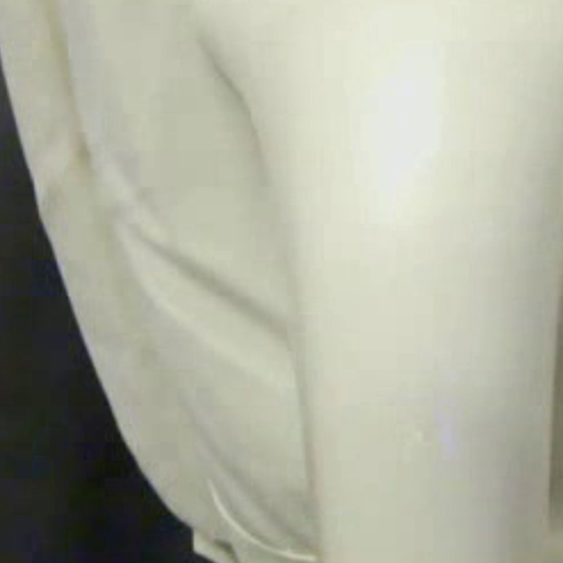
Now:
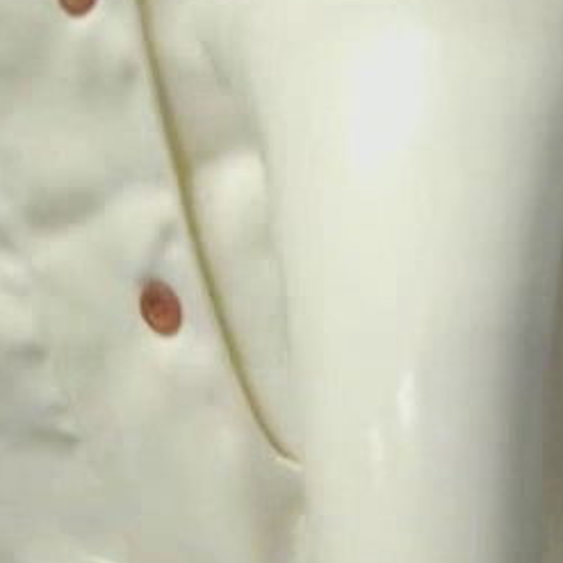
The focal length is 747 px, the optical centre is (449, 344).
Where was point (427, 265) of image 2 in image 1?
moved
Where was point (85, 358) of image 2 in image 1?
out of view
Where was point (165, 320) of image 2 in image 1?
out of view
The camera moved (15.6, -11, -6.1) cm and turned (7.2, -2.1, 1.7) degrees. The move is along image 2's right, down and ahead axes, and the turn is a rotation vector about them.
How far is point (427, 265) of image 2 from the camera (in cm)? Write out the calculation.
In image 1: it moved, so can't triangulate
Estimated depth ≈ 10.3 cm
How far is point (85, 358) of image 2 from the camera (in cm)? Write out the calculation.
In image 1: out of view, so can't triangulate
Estimated depth ≈ 20.2 cm
